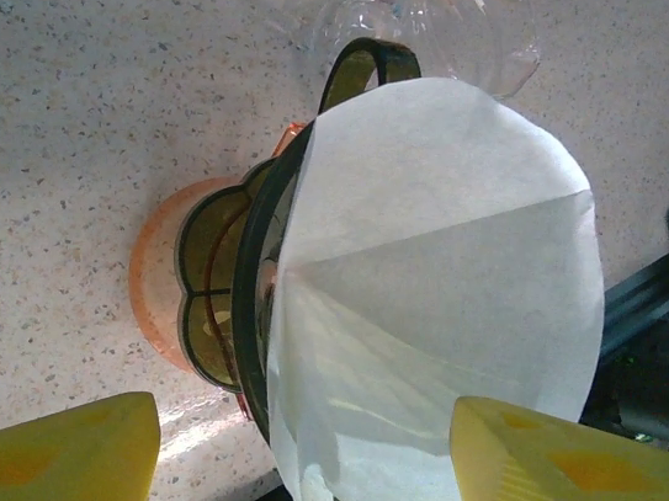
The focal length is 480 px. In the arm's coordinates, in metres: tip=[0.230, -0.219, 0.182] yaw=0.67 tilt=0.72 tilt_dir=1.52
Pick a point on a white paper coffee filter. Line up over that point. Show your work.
White paper coffee filter: pixel (433, 296)
Spot straight below the gripper: (280, 407)
Gap right in the image ≈ 0.039 m
Gap up in the image ≈ 0.022 m
Image right, in the arm's axes = (cos(yaw), sin(yaw)) = (cos(0.67), sin(0.67)) = (0.784, 0.621)
Image up, in the arm's axes = (-sin(yaw), cos(yaw)) = (-0.621, 0.784)
Move = gap right × image right + gap up × image up = 0.039 × (0.784, 0.621) + 0.022 × (-0.621, 0.784) = (0.017, 0.041) m
Target = tip + move = (0.230, -0.219) + (0.017, 0.041) = (0.247, -0.178) m
Length of the move = √(0.017² + 0.041²) = 0.044 m
Lined up before moving (within 0.02 m)? 0.044 ≥ 0.02, so no
